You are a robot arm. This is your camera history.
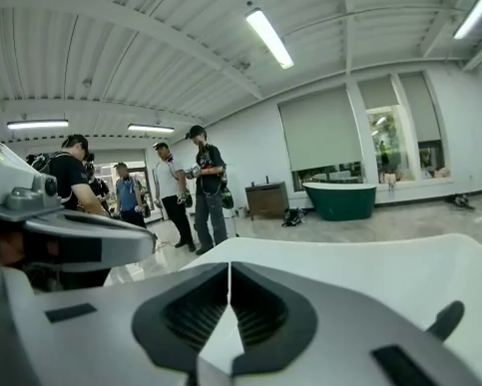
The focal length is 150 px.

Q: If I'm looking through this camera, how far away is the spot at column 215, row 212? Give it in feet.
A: 6.0 feet
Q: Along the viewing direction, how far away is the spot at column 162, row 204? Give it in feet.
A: 7.7 feet
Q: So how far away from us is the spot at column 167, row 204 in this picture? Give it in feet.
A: 7.4 feet
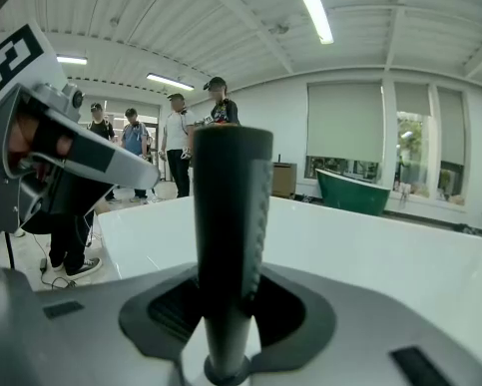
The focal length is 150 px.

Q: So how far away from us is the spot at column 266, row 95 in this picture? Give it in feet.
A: 10.4 feet
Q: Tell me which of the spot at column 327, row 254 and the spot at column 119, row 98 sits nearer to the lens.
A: the spot at column 327, row 254
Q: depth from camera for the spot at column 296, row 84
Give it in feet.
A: 9.0 feet
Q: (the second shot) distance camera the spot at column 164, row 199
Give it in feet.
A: 8.5 feet
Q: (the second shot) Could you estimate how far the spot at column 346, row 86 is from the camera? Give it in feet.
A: 7.4 feet
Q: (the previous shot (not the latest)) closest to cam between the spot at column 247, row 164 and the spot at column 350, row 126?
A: the spot at column 350, row 126
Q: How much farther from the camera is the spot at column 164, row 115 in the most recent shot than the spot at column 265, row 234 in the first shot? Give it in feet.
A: 5.3 feet
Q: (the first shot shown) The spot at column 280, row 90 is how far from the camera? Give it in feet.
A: 9.0 feet
